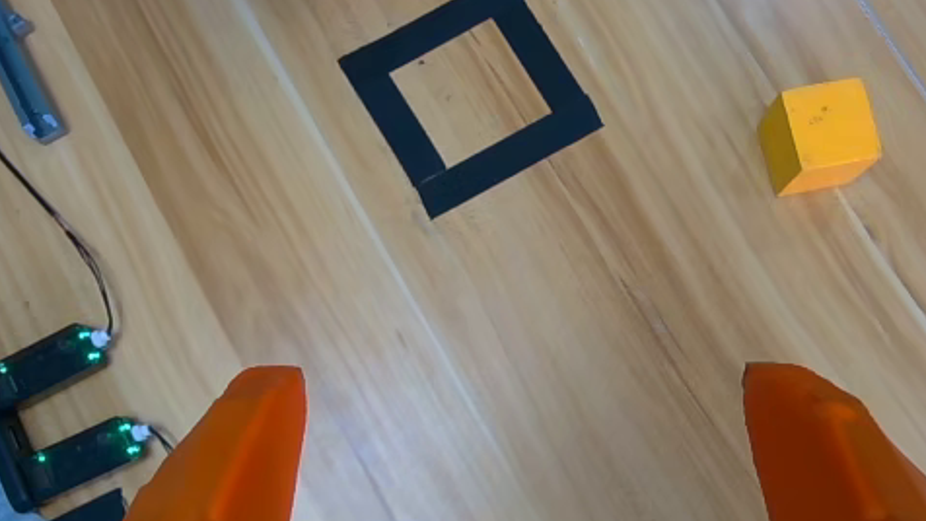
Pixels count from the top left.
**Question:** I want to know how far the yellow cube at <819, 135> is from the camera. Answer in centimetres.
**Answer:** 35.3 centimetres

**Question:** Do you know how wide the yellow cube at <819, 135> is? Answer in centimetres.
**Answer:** 5.4 centimetres

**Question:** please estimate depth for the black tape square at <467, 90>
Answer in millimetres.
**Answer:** 399 millimetres

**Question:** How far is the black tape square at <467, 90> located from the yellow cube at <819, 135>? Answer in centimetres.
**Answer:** 17.6 centimetres

